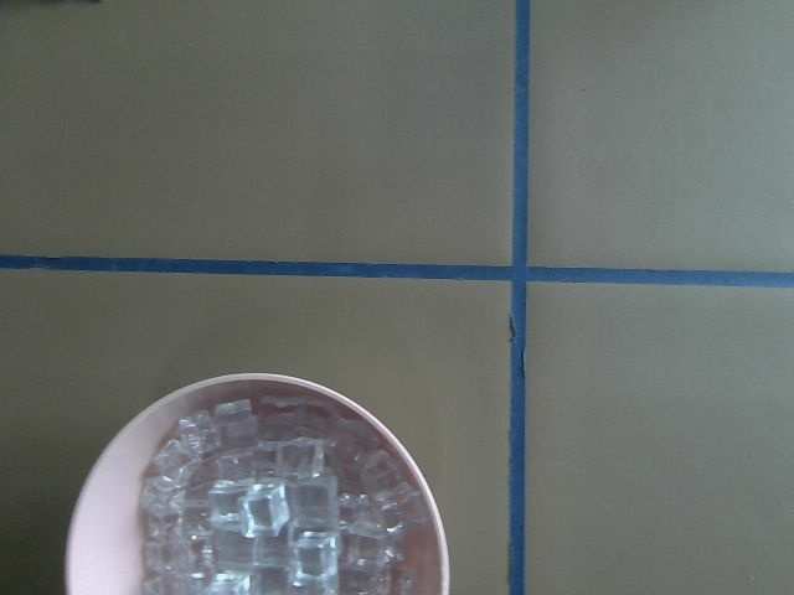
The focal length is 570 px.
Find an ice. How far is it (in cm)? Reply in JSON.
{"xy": [263, 507], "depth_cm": 33.5}
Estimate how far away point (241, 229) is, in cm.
41.6
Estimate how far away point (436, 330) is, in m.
0.402
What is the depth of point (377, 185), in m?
0.413
